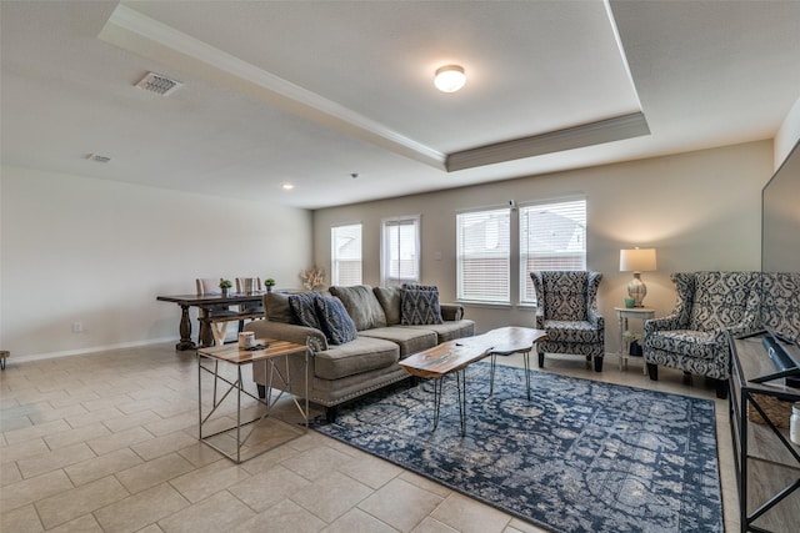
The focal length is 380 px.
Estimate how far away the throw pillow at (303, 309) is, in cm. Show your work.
Edge pixels: (308, 292), (308, 327)
Real size ≈ 28.9 cm
Apparent size = 327 − 292 = 35 px
Distance = focal length × real size / apparent size = 380 × 28.9 / 35 = 313.8 cm
